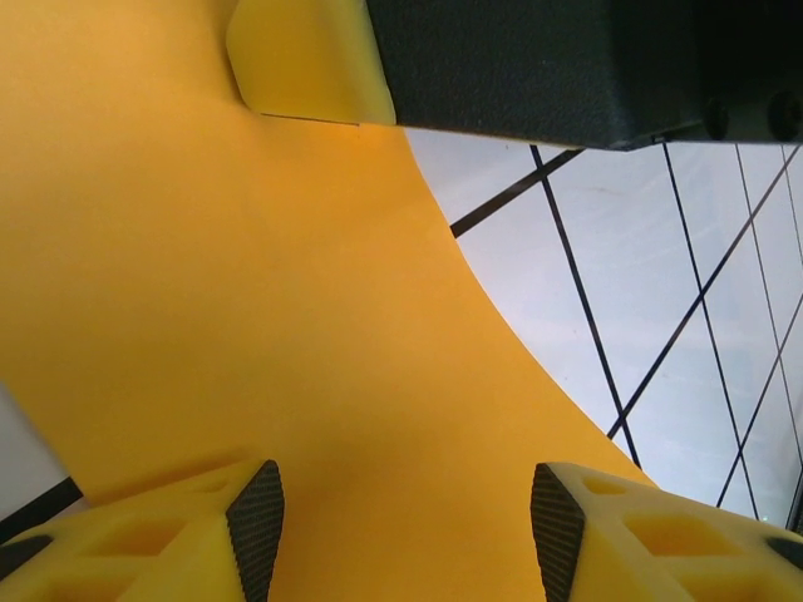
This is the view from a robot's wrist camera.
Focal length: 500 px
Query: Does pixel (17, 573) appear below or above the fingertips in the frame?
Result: below
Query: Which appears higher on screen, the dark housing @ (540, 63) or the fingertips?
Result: the dark housing @ (540, 63)
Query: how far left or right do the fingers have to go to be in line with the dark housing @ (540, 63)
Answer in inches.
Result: right: 0.7 inches
